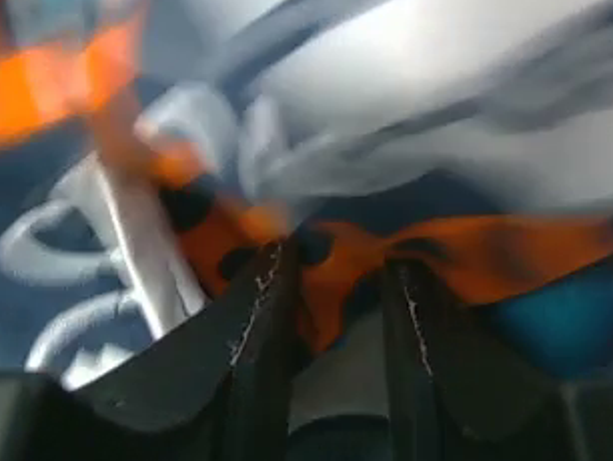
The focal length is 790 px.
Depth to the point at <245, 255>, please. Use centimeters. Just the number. 13
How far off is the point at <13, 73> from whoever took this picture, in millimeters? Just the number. 127
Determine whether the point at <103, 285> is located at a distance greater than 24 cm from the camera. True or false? False.
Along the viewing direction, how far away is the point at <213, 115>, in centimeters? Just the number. 12
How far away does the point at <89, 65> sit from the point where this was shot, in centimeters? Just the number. 12
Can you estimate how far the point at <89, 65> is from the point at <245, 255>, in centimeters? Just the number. 4
